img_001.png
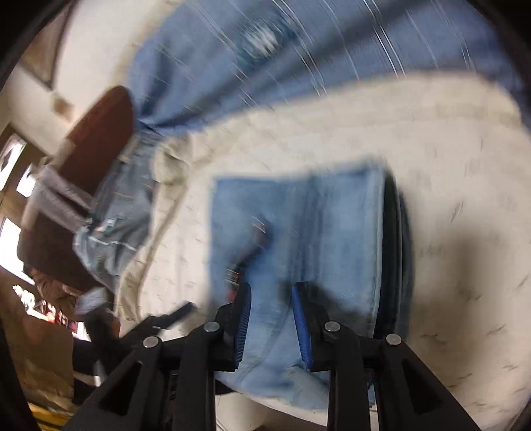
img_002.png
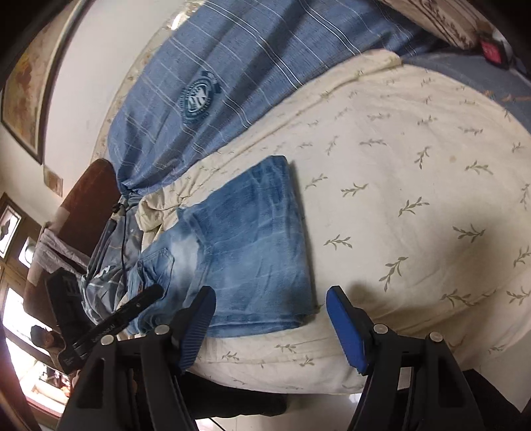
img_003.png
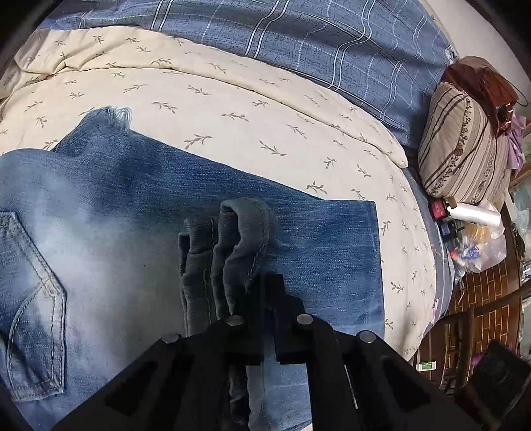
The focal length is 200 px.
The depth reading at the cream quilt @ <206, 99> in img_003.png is 167 mm.
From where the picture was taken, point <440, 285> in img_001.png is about 119 mm away.
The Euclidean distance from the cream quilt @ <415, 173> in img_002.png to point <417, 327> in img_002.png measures 118 mm.
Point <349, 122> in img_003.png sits 278 mm from the camera.
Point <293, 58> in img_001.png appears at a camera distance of 282 mm.
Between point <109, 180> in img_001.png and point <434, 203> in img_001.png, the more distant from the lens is point <109, 180> in img_001.png.
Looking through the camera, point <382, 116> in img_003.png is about 358 mm away.
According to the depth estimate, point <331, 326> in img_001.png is 80 mm from the camera.
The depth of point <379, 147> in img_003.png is 299 mm.
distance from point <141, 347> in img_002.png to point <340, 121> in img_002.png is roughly 277 mm
